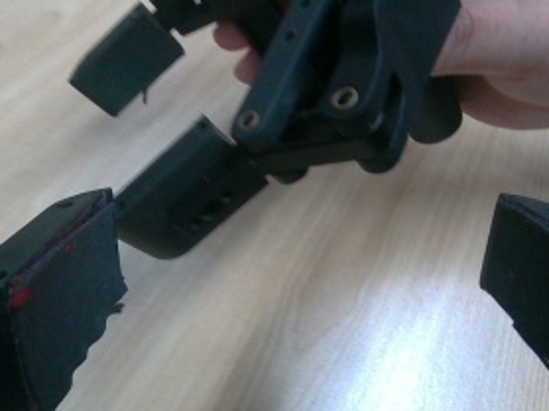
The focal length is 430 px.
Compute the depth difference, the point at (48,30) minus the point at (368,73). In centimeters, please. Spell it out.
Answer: fifteen centimetres
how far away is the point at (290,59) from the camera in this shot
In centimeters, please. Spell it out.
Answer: nine centimetres
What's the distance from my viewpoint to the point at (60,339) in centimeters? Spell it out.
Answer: seven centimetres
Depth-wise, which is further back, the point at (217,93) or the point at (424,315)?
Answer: the point at (217,93)
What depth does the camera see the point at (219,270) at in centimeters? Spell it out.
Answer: eighteen centimetres
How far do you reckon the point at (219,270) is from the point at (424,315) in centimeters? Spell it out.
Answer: nine centimetres
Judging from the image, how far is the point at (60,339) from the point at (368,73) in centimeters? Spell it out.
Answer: eight centimetres
